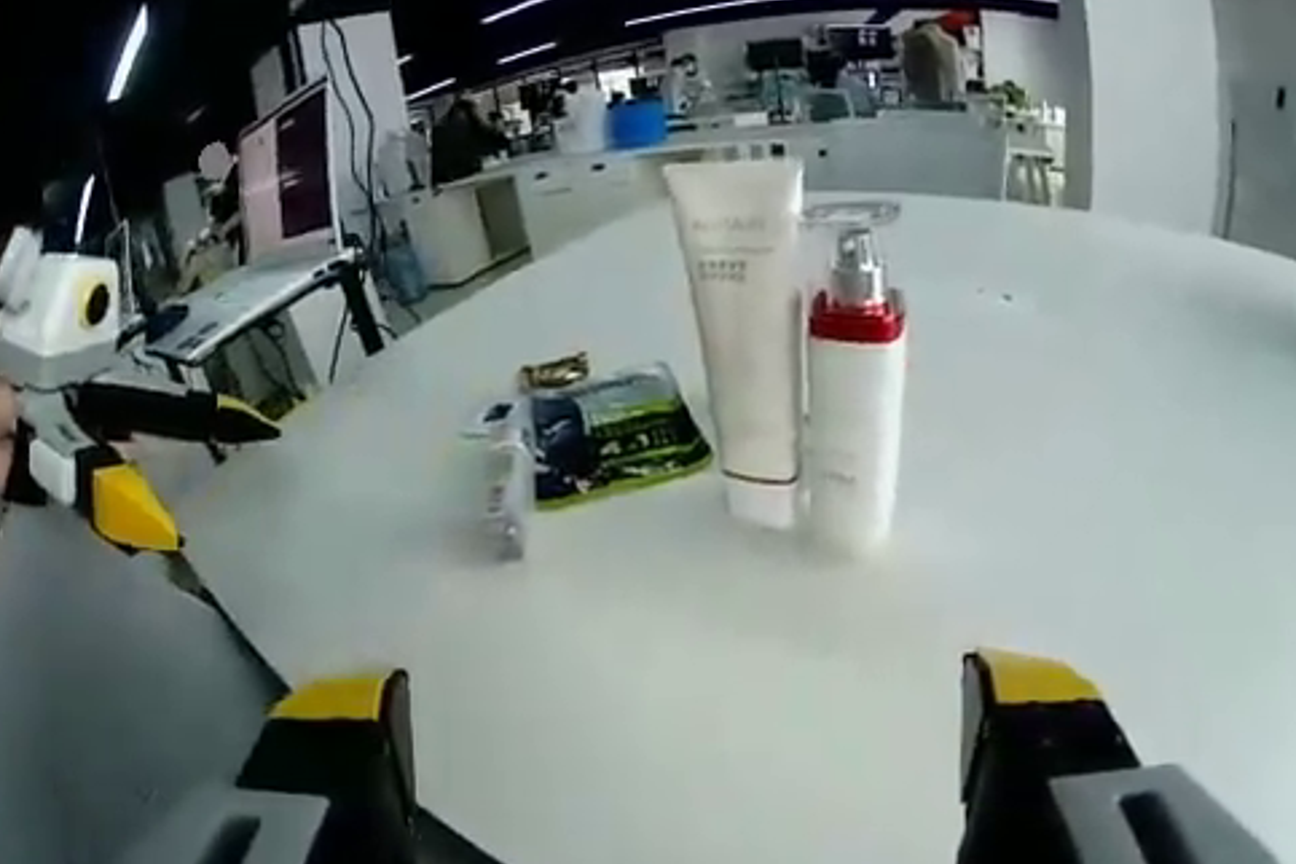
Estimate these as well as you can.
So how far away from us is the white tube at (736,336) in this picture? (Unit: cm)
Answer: about 24.7 cm
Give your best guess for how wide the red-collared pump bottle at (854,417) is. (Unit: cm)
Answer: about 4.0 cm
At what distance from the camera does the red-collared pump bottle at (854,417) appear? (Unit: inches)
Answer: about 9.0 in
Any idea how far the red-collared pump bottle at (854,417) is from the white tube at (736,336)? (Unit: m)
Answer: about 0.063 m
